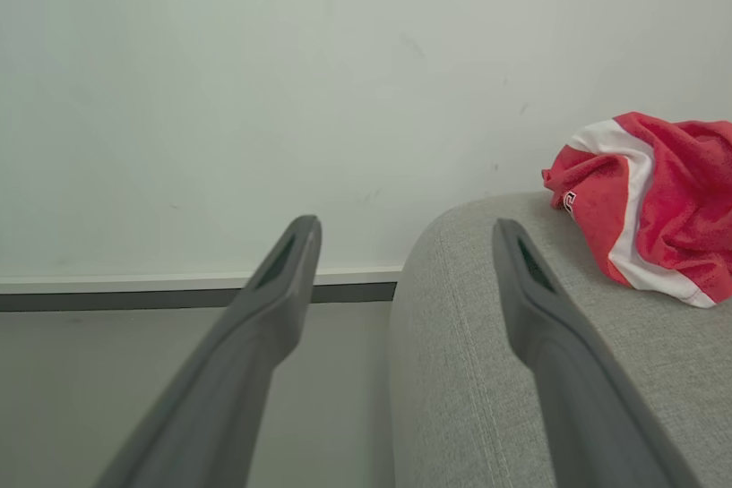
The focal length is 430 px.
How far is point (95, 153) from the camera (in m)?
0.600
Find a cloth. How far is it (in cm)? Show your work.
Pixel: (693, 196)
Edge pixels: (695, 305), (713, 122)
Apparent size = sqrt((713 - 695)^2 + (305 - 122)^2) = 184 px
Real size: about 11.1 cm
Distance from the camera = focal length * real size / apparent size = 430 * 11.1 / 184 = 25.9 cm
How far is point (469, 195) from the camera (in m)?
0.683
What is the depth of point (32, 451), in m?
0.517
